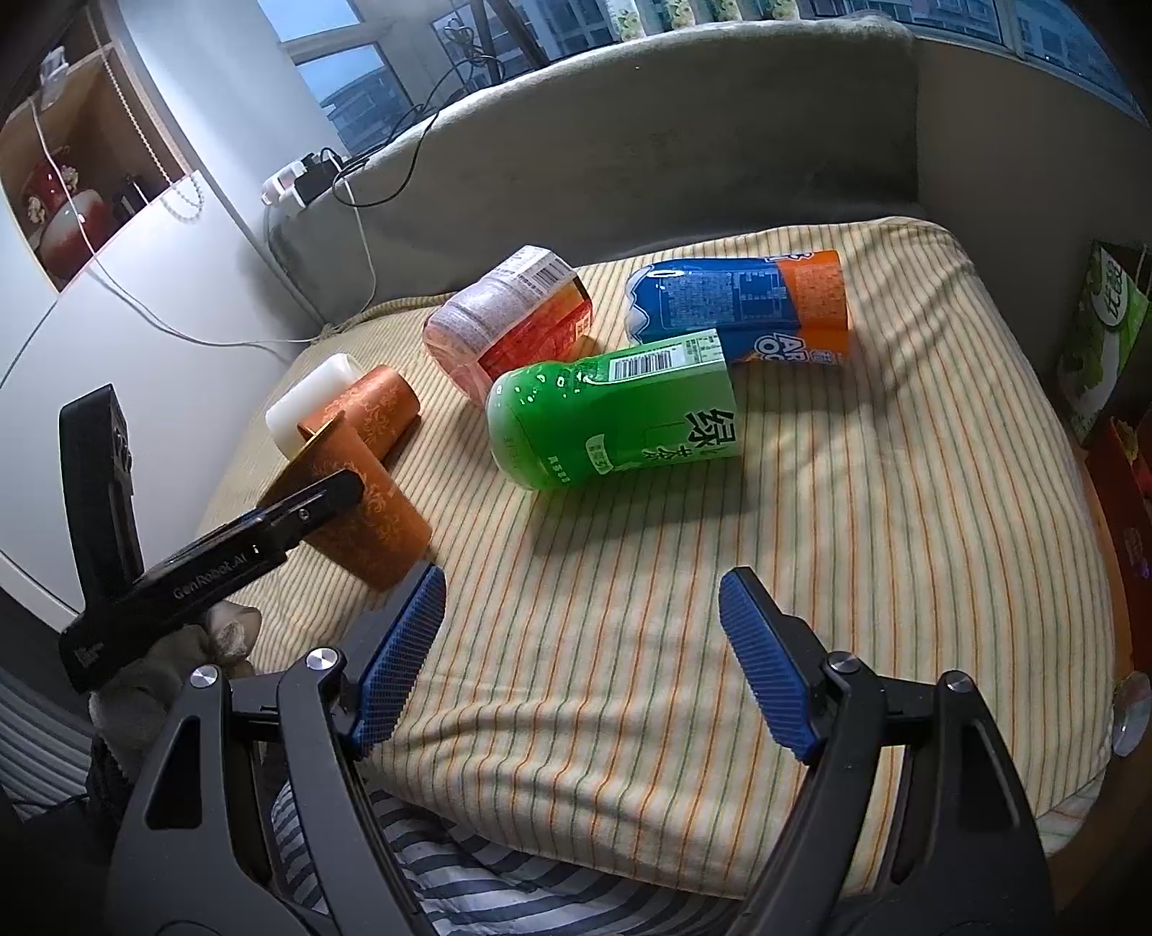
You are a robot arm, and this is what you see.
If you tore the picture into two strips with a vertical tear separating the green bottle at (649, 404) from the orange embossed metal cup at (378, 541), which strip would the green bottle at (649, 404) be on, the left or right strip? Right.
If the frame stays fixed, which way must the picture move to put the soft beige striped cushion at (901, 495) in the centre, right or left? Left.
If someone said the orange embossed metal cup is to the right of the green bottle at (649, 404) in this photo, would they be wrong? Yes.
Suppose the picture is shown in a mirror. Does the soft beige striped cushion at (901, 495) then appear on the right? No.
